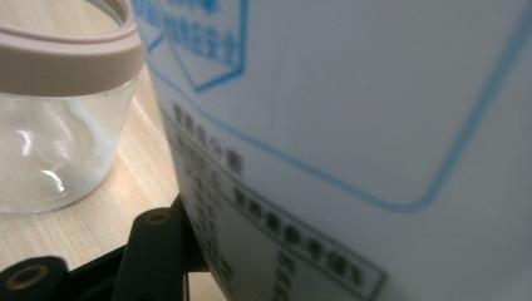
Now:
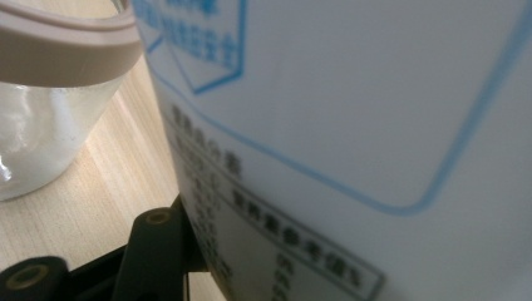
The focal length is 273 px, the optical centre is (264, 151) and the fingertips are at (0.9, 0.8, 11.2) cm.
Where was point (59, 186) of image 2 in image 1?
[102, 192]
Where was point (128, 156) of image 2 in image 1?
[157, 161]
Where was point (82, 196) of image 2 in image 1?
[122, 199]
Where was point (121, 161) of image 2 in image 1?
[151, 165]
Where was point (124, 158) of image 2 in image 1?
[154, 163]
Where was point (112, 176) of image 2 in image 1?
[145, 180]
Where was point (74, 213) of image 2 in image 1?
[118, 214]
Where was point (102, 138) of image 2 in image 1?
[132, 148]
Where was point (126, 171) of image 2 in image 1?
[156, 174]
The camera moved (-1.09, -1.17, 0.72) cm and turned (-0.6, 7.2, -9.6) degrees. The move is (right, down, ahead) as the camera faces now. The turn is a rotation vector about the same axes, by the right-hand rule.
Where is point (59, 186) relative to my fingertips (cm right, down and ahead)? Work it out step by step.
Same point in image 1: (102, 192)
Lens distortion: small
With the camera's turn undone = (102, 192) rotated by (0.6, -7.2, 9.6) degrees = (47, 160)
Disparity in y = 160 − 186 = -26 px
Pixels from centre = 160 − 151 = 9 px
Depth = (focal length × move down − pixels from centre × move ahead) ÷ disparity = (273 × (-1.17) − 9 × 0.72) ÷ (-26) = (-319.41 − 6.48) ÷ (-26) = -325.89 ÷ (-26) = 12.5 cm
Right of the camera = (x − centre x) × depth ÷ focal length = (59 − 264) × 12.5 ÷ 273 = -9.4 cm
Down from the camera = (y − centre y) × depth ÷ focal length = (186 − 151) × 12.5 ÷ 273 = 1.6 cm
Offset = (right, down, depth) − fingertips = (-9.4, 1.6, 12.5) − (0.9, 0.8, 11.2) = (-10.3, 0.8, 1.3) cm
Between the fingers? no
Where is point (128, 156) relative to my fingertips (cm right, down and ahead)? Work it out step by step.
Same point in image 1: (157, 161)
Lens distortion: small
With the camera's turn undone = (157, 161) rotated by (0.6, -7.2, 9.6) degrees = (115, 137)
Disparity in y = 137 − 156 = -19 px
Pixels from centre = 137 − 151 = -14 px
Depth = (focal length × move down − pixels from centre × move ahead) ÷ disparity = (273 × (-1.17) − (-14) × 0.72) ÷ (-19) = (-319.41 − (-10.08)) ÷ (-19) = -309.33 ÷ (-19) = 16.3 cm
Right of the camera = (x − centre x) × depth ÷ focal length = (128 − 264) × 16.3 ÷ 273 = -8.1 cm
Down from the camera = (y − centre y) × depth ÷ focal length = (156 − 151) × 16.3 ÷ 273 = 0.3 cm
Offset = (right, down, depth) − fingertips = (-8.1, 0.3, 16.3) − (0.9, 0.8, 11.2) = (-9.0, -0.5, 5.1) cm
Between the fingers? no
